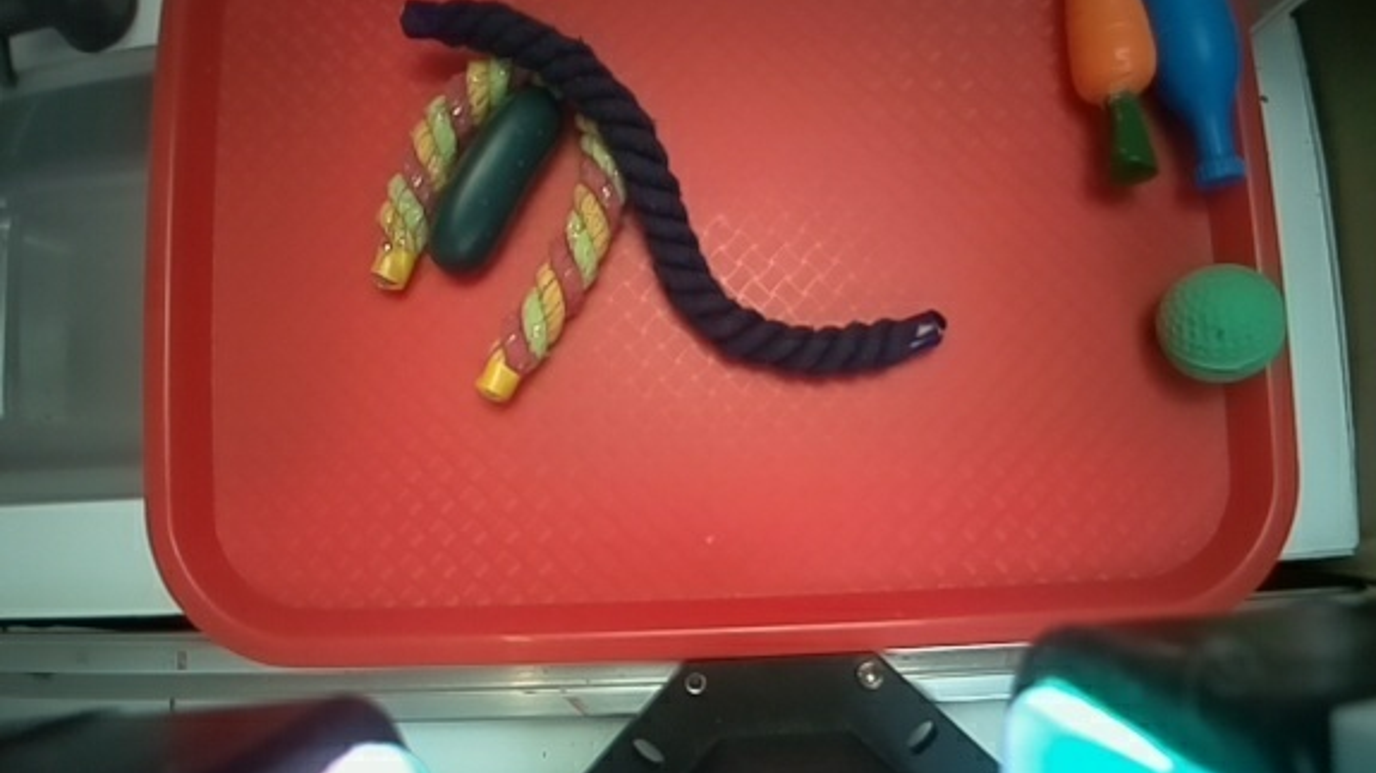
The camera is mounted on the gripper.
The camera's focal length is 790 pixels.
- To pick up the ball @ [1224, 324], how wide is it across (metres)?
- 0.041 m
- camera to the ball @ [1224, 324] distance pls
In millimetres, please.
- 252 mm
